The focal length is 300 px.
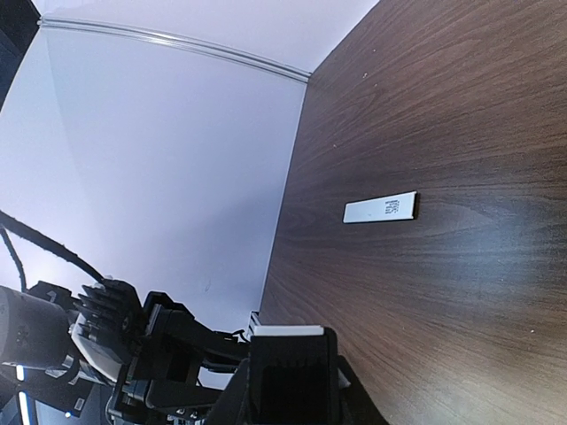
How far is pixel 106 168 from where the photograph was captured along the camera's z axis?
2.352 ft

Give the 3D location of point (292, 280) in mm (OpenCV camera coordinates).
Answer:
(10, 138, 587)

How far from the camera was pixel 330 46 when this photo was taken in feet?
2.340

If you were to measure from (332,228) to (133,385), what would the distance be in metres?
0.369

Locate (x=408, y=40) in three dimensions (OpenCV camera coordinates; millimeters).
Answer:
(171, -241, 354)

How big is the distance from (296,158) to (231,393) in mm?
719

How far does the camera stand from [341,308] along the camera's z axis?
386mm

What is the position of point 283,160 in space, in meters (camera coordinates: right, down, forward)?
(-0.014, -0.144, 0.856)

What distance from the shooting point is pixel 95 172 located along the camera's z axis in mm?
706

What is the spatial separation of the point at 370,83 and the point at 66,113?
81.7 cm

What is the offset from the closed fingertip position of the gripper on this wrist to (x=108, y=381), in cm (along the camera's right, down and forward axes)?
(-13.6, 7.3, 7.9)

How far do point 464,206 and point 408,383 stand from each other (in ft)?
0.554

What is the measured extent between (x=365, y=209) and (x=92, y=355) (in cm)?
34.4

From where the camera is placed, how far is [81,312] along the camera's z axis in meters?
0.112

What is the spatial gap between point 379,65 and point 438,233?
0.308m

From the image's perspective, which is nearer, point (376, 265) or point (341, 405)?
point (341, 405)

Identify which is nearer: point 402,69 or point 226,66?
point 402,69

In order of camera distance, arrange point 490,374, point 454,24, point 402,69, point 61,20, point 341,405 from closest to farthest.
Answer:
1. point 341,405
2. point 490,374
3. point 454,24
4. point 402,69
5. point 61,20

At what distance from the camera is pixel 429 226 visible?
0.874ft

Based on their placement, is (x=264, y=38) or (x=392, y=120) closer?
(x=392, y=120)

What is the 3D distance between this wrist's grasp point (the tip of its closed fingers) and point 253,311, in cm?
77.2

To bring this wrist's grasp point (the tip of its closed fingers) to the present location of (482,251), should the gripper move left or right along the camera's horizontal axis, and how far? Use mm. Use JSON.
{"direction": "right", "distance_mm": 151}

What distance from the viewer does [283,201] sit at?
2.575 feet

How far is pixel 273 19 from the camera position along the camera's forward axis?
0.650 metres

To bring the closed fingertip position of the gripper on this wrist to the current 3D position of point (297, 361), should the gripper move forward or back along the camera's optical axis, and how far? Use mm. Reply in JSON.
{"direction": "back", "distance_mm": 22}

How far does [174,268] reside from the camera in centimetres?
76.4

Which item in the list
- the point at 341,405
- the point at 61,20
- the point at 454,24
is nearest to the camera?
the point at 341,405
